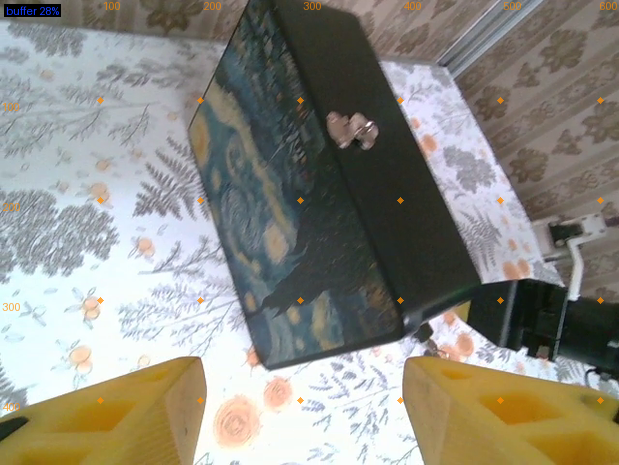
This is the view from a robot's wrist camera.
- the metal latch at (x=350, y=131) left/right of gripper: Right.
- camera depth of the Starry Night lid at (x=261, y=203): 279 millimetres.
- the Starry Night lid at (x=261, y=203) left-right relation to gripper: Left.
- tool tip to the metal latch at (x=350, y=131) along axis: 154 millimetres.
